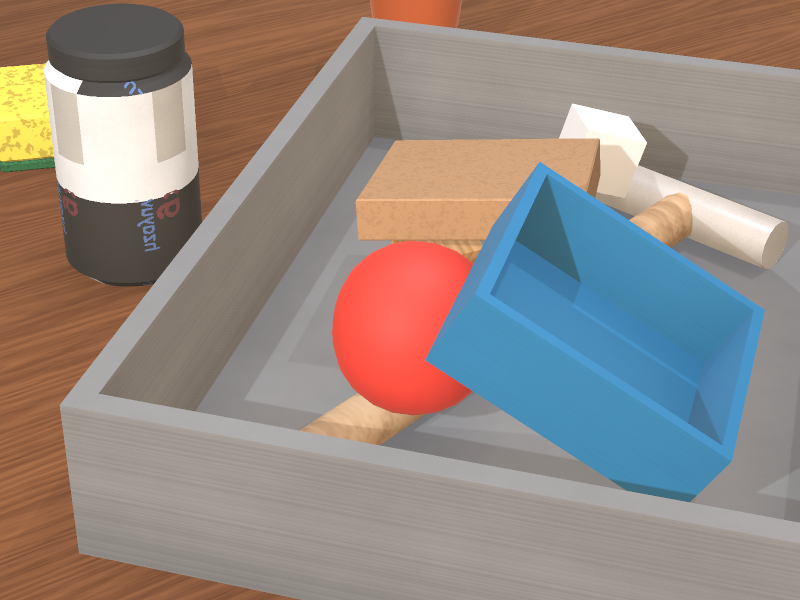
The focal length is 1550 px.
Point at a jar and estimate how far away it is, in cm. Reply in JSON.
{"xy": [123, 140], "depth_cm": 75.2}
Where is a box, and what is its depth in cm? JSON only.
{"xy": [462, 184], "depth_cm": 72.8}
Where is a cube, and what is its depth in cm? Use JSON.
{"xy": [613, 145], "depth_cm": 81.6}
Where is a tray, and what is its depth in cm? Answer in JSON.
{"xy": [613, 324], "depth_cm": 66.4}
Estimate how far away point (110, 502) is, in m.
0.613
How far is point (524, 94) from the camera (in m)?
0.903
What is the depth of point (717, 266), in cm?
82.3
